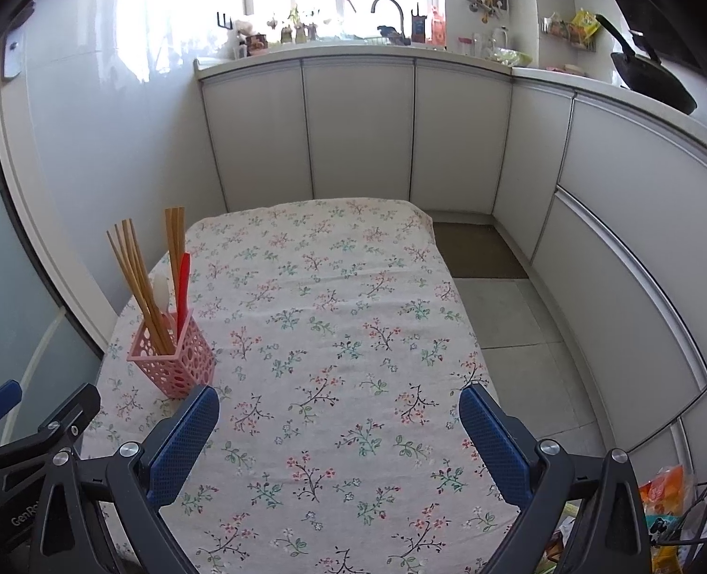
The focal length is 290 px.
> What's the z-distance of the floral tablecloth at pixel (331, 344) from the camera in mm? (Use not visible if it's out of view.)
394
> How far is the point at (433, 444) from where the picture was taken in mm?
284
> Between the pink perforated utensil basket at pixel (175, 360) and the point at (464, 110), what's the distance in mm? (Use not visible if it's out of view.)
1169
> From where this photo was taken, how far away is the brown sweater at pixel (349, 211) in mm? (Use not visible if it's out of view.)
not visible
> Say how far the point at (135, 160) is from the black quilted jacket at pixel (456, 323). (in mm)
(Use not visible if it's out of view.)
not visible
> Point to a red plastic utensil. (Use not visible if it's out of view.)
(184, 288)
